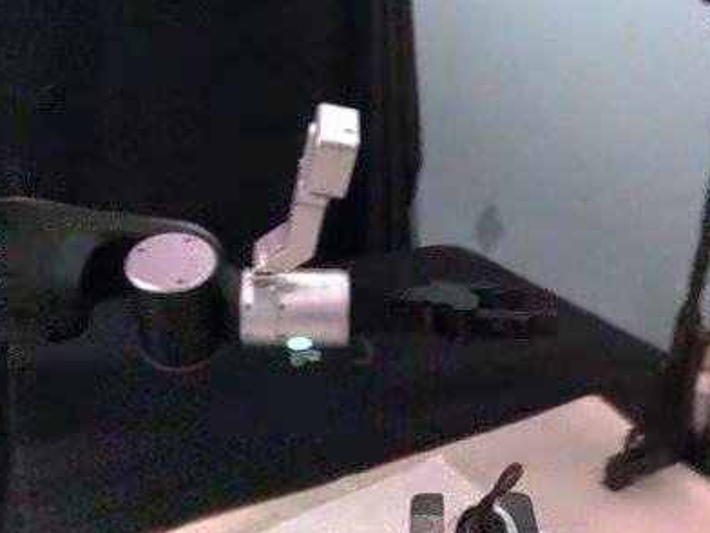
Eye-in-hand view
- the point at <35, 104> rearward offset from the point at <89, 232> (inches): 14.8
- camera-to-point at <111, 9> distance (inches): 35.7
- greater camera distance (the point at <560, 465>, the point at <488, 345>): point at <488, 345>
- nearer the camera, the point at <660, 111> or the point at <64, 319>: point at <64, 319>
